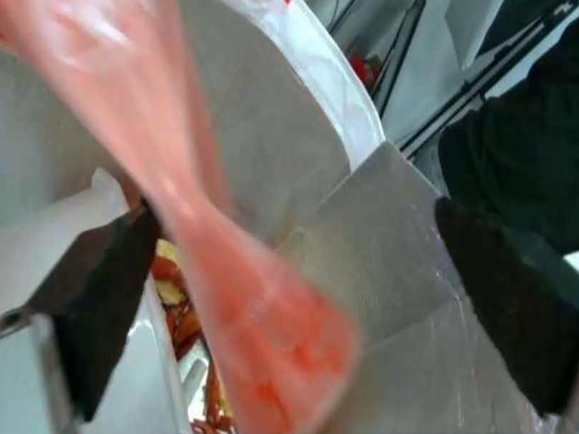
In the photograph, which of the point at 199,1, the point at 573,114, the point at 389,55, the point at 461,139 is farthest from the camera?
the point at 389,55

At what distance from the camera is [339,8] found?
1.629 m

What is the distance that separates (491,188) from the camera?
0.674 m

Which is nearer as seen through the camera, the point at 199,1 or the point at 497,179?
the point at 199,1

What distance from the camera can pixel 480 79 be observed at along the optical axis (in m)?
2.016

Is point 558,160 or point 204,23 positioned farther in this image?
point 558,160

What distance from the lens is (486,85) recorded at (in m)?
2.018

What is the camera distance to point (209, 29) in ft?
0.678

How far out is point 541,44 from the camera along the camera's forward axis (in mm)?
1846

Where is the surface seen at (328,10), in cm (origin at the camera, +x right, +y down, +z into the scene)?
(17.9, -73.2, 164.0)

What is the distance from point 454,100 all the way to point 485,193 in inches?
64.78

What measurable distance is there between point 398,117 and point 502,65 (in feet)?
2.225

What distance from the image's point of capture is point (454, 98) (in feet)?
6.986

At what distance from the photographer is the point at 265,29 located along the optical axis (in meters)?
0.211

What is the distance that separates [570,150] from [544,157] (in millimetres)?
35

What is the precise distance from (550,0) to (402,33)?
1.056 meters

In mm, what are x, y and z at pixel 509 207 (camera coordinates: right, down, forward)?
(404, -13, 657)
